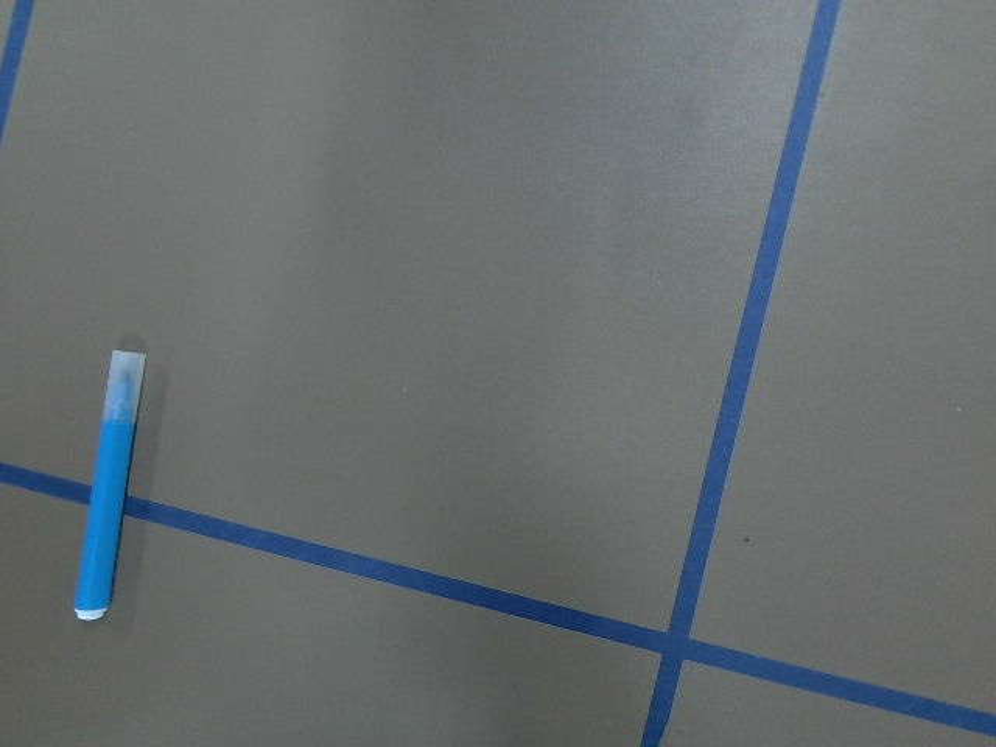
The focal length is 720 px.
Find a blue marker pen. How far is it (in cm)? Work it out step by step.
Position in the image: (109, 489)
Endpoints: (89, 620), (128, 352)
Span in the image = sqrt((128 - 89)**2 + (620 - 352)**2) = 271 px
True span ~ 13.2 cm
Distance from the camera = focal length * true span / span in the image = 720 * 13.2 / 271 = 35.1 cm
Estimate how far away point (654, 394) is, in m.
0.346
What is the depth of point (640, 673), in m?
0.342
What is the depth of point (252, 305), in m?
0.361
